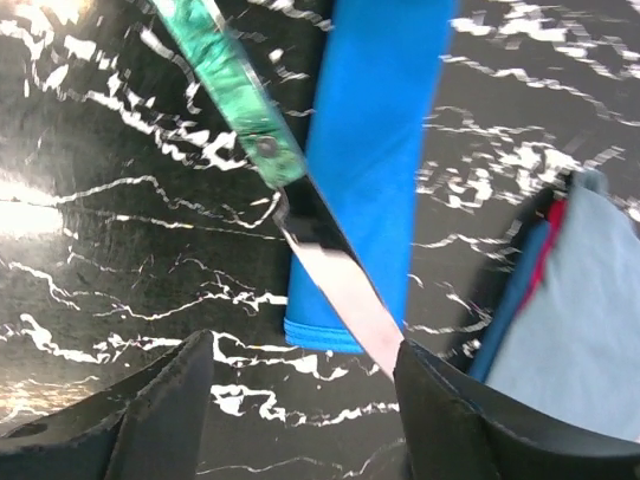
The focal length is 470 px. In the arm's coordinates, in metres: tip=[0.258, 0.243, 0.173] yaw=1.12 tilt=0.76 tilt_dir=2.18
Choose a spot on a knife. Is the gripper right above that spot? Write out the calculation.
Knife: at (193, 20)
Going straight down, the gripper lands at: (191, 266)
Offset right in the picture ≈ -0.028 m
Offset up in the picture ≈ 0.092 m
Picture right, in the arm's axes = (cos(yaw), sin(yaw)) = (cos(1.12), sin(1.12)) = (0.436, 0.900)
Picture up, in the arm's axes = (-sin(yaw), cos(yaw)) = (-0.900, 0.436)
Move = offset right · picture right + offset up · picture up = -0.028 · (0.436, 0.900) + 0.092 · (-0.900, 0.436) = (-0.095, 0.015) m
New position = tip + move = (0.258, 0.243) + (-0.095, 0.015) = (0.163, 0.258) m
Distance to move = √((-0.095)² + 0.015²) = 0.096 m
Lined up (within 0.02 m)? 0.096 ≥ 0.02, so no
